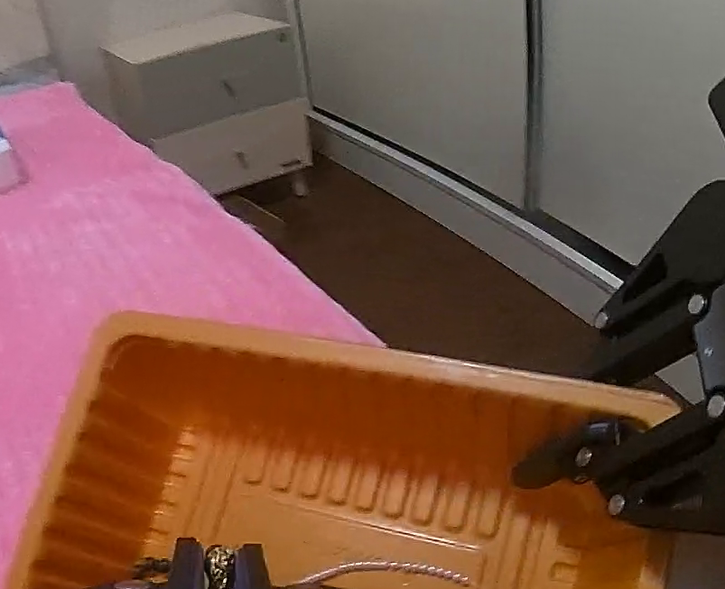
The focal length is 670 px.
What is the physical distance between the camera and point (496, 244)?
149.2 centimetres

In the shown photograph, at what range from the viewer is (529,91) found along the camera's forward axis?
126.7 cm

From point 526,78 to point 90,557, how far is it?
1.21m

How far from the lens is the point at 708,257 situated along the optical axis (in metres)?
0.22

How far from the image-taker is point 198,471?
32.4cm

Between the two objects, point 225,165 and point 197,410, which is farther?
point 225,165

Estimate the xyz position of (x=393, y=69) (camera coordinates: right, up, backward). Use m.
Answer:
(0.091, 0.550, -1.589)

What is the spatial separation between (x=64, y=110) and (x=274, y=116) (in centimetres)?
68.9

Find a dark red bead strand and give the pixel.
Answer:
(218, 575)

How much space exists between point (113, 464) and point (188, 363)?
6.0cm

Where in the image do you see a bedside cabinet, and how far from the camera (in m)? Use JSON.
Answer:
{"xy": [213, 92], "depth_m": 1.502}

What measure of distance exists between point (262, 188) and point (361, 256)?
378 mm

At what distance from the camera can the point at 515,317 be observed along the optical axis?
135.7 cm

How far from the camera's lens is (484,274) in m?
1.48

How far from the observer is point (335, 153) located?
1.93 metres

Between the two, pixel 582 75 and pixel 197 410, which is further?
pixel 582 75

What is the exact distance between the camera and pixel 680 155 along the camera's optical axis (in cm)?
103.9

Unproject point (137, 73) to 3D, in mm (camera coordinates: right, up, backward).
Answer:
(-472, 503, -1382)

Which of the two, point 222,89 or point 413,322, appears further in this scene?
point 222,89
